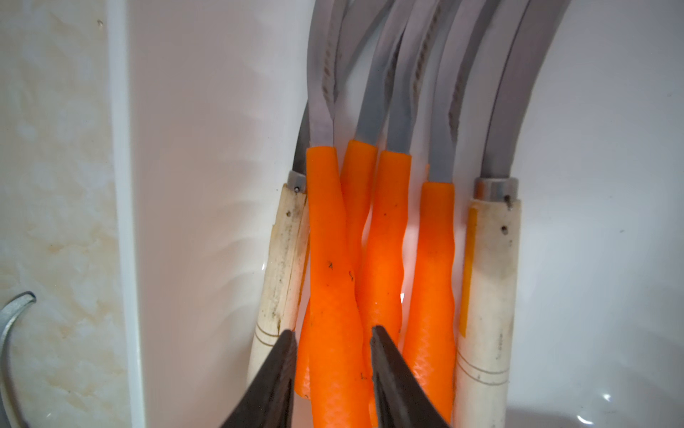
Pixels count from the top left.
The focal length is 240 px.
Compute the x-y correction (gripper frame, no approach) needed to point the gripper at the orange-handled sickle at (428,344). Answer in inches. The gripper should go 1.8 in right and 0.8 in down.
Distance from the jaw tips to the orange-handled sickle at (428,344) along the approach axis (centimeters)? Close to 1.6 cm.
